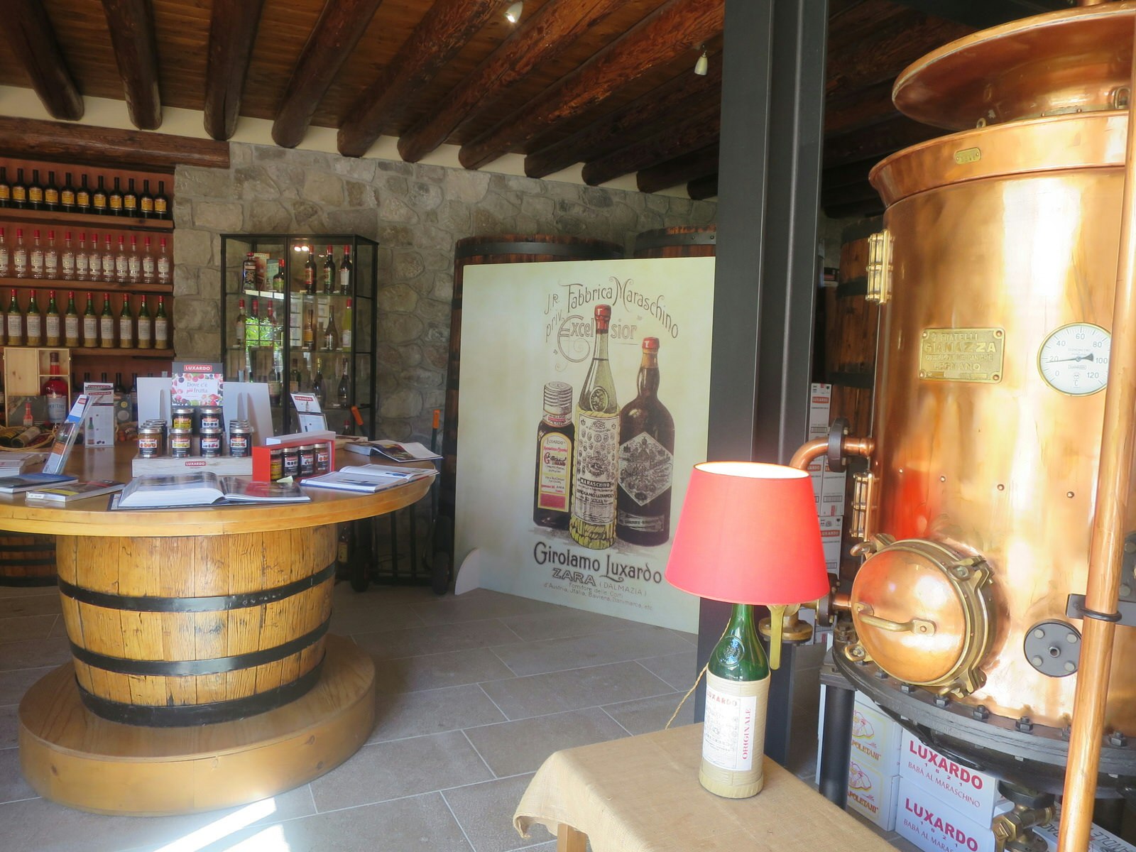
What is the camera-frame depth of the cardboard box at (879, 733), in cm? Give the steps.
Opposite edges: (858, 691), (896, 774)
True size across the view ≈ 26.8 cm
Size in pixels = √((896 − 858)² + (774 − 691)²) = 91 px
Focal length ≈ 780 px
Distance = focal length × true size ÷ size in pixels = 780 × 26.8 ÷ 91 = 229.7 cm
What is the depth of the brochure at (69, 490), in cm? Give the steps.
Opposite edges: (28, 499), (121, 483)
True size across the view ≈ 24.9 cm
Size in pixels = √((121 − 28)² + (499 − 483)²) = 94 px
Distance = focal length × true size ÷ size in pixels = 780 × 24.9 ÷ 94 = 206.6 cm
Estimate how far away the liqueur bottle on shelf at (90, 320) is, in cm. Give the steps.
Opposite edges: (90, 292), (90, 347)
True size across the view ≈ 35.2 cm
Size in pixels = 347 − 292 = 55 px
Distance = focal length × true size ÷ size in pixels = 780 × 35.2 ÷ 55 = 499.2 cm
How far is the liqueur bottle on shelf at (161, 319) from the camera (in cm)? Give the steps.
Opposite edges: (161, 296), (161, 349)
True size across the view ≈ 35.0 cm
Size in pixels = 349 − 296 = 53 px
Distance = focal length × true size ÷ size in pixels = 780 × 35.0 ÷ 53 = 515.1 cm
